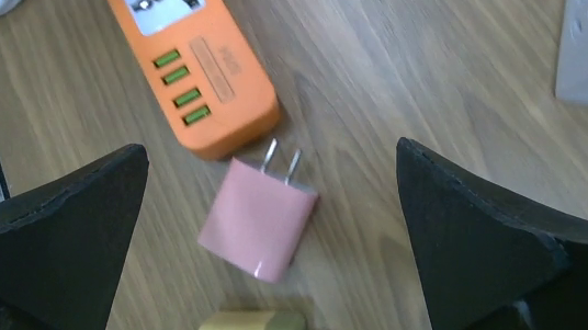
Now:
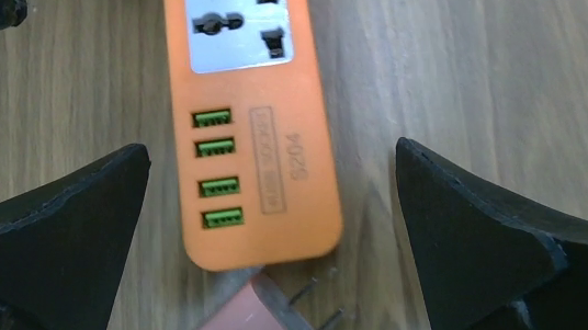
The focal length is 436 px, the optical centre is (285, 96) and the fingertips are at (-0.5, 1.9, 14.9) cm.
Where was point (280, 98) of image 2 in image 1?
[206, 30]
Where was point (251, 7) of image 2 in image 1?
out of view
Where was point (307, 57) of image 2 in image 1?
out of view
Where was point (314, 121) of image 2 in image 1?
[233, 34]
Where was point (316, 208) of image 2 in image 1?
[254, 86]
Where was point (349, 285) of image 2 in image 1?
[304, 139]
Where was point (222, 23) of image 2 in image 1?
[151, 0]
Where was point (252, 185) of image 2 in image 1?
[208, 88]
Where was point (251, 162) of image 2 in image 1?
[202, 75]
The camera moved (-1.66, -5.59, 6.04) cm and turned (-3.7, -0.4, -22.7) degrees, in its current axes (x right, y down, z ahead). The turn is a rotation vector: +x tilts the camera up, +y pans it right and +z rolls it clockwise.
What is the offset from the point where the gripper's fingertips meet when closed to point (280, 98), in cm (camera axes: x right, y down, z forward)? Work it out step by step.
Match in image 1: (206, 30)
Lens distortion: small
Without the rotation = (206, 30) rotated by (3.7, 0.4, 22.7) degrees = (246, -24)
Parallax in y = -24 − 98 = -122 px
Pixels from centre = -24 − 96 = -120 px
Depth = (focal length × move down − pixels from centre × move ahead) / parallax = (436 × (-5.59) − (-120) × 6.04) / (-122) = (-2437.24 − (-724.8)) / (-122) = -1712.44 / (-122) = 14.0 cm
Right of the camera = (x − centre x) × depth / focal length = (280 − 285) × 14.0 / 436 = -0.2 cm
Down from the camera = (y − centre y) × depth / focal length = (98 − 96) × 14.0 / 436 = 0.1 cm
From the fingertips = (right, down, depth) − fingertips = (-0.2, 0.1, 14.0) − (-0.5, 1.9, 14.9) = (0.3, -1.8, -0.9) cm
If I closed now, would that point be between the fingertips? no
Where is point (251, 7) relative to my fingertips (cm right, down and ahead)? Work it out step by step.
Match in image 1: out of view, so can't triangulate
Estimated depth ≈ 14.7 cm
Right of the camera = (x − centre x) × depth / focal length = (251 − 285) × 14.7 / 436 = -1.1 cm
Down from the camera = (y − centre y) × depth / focal length = (7 − 96) × 14.7 / 436 = -3.0 cm
From the fingertips = (right, down, depth) − fingertips = (-1.1, -3.0, 14.7) − (-0.5, 1.9, 14.9) = (-0.6, -4.9, -0.2) cm
If I closed now, would that point be between the fingertips? no
